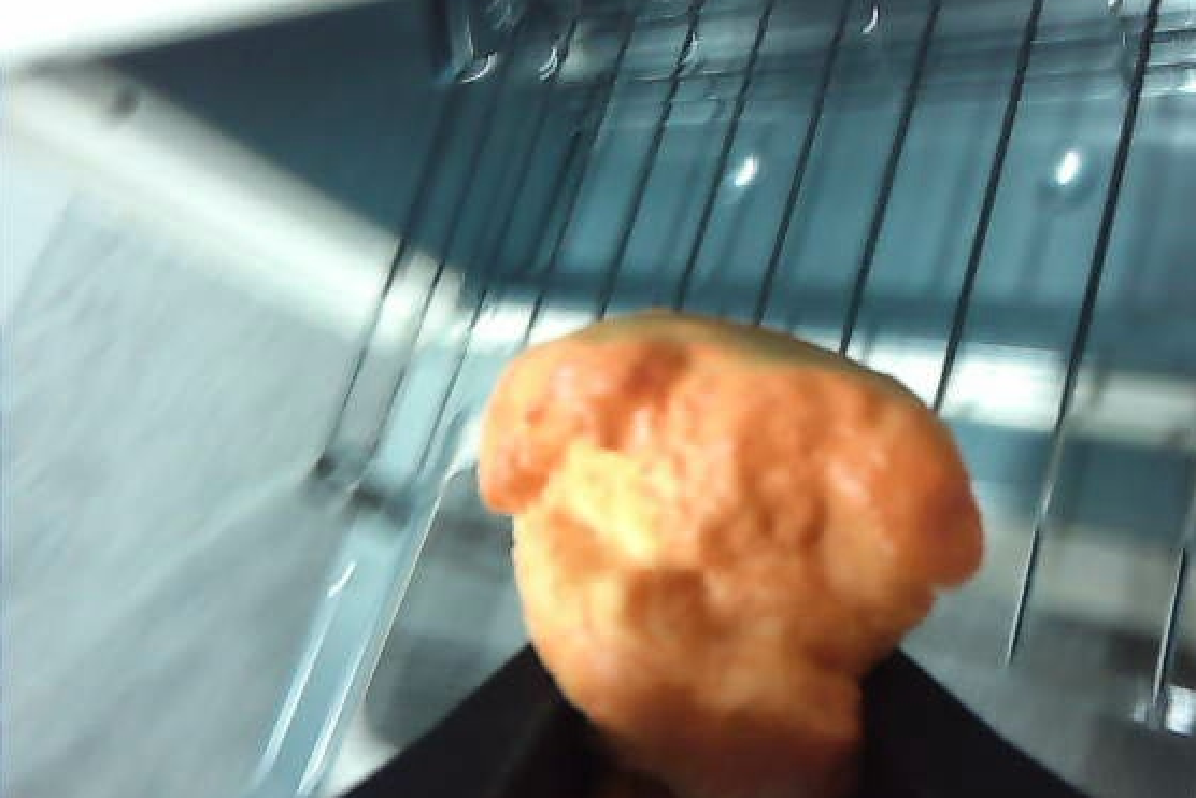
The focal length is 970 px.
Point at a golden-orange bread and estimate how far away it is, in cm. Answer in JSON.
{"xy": [741, 510], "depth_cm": 8.4}
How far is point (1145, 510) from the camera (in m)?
0.222
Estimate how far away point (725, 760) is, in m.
0.083
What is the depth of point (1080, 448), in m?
0.230
